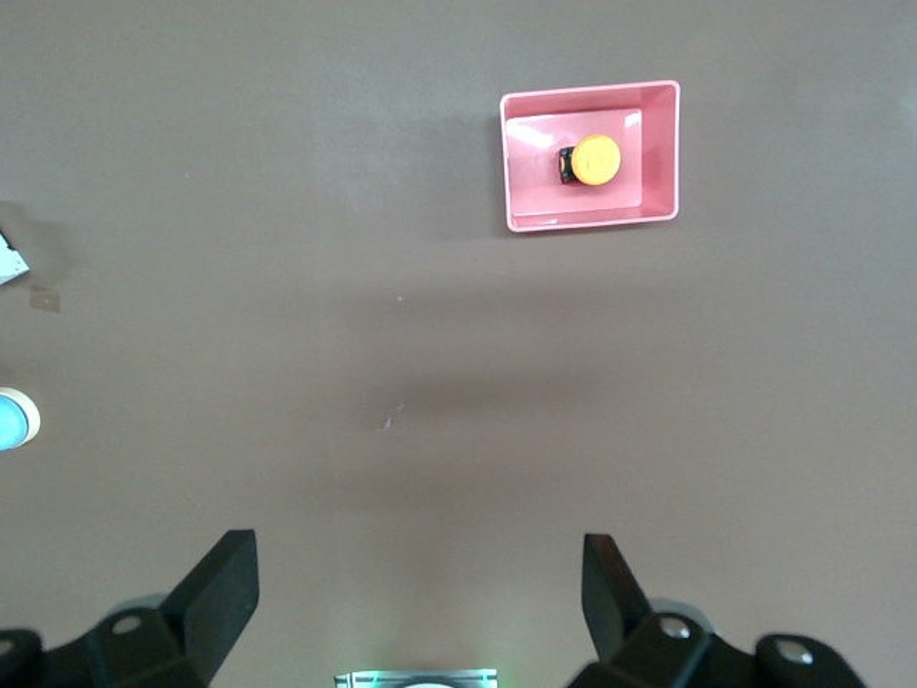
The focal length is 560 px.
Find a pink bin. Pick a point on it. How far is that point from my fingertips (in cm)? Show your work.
Where the fingertips would meet: pixel (425, 548), depth ≈ 16.4 cm
Pink bin: pixel (542, 122), depth ≈ 51.1 cm
Forward = object depth - fingertip depth = 51.1 - 16.4 = 34.7 cm
Right of the fingertips ≈ 8.5 cm
Down from the fingertips ≈ -26.7 cm
Distance = √(forward² + right² + down²) = √(34.7² + 8.5² + (-26.7)²) = 44.6 cm
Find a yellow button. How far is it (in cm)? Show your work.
Position in the image: (596, 154)
Edge pixels: (595, 135), (595, 184)
Span in pixels = 184 - 135 = 49 px
Actual span ≈ 3.7 cm
Distance = focal length · actual span / span in pixels = 560 · 3.7 / 49 = 42.3 cm
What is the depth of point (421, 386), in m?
0.574
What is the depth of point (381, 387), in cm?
57.3
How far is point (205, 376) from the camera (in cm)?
56.9
